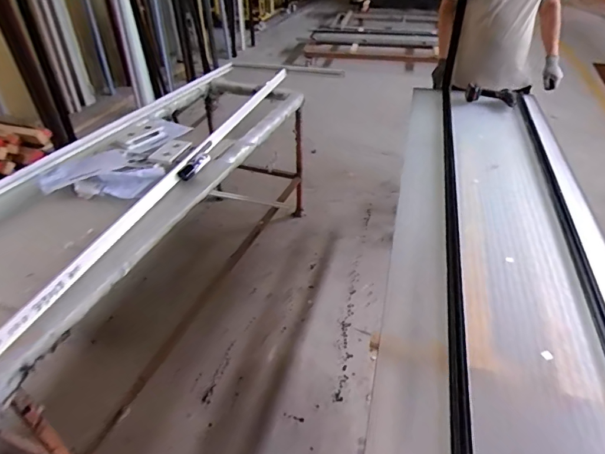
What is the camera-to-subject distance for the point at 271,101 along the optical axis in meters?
2.42

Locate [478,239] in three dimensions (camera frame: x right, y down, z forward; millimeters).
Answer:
(502, 36, 1214)

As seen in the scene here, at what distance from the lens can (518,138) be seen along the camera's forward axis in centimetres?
176.8

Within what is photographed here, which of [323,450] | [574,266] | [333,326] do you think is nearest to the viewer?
[574,266]

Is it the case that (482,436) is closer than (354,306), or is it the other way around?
(482,436)

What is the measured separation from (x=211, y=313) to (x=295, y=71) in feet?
5.08

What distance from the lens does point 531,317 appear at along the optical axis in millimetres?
1006

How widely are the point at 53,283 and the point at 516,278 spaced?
3.853 feet

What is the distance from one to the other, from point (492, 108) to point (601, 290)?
48.36 inches

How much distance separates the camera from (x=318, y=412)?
1.73 meters

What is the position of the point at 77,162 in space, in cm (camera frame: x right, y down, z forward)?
(-87.5, -25.1, 165.5)

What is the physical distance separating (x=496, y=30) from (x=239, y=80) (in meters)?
1.44

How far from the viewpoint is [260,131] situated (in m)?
1.99

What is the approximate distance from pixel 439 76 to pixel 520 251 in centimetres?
153.3

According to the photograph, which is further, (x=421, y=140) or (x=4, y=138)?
(x=4, y=138)

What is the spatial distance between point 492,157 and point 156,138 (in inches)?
55.35

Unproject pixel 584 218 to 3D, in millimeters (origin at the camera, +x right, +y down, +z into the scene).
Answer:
(885, -27, 1338)

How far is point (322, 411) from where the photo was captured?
5.672ft

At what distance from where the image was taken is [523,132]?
1803 mm

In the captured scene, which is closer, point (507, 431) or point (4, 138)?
point (507, 431)

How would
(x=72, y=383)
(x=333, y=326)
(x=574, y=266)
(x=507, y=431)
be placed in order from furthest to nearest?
(x=333, y=326) > (x=72, y=383) > (x=574, y=266) > (x=507, y=431)

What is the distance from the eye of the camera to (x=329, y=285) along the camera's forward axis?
7.729 feet

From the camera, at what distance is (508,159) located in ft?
5.30
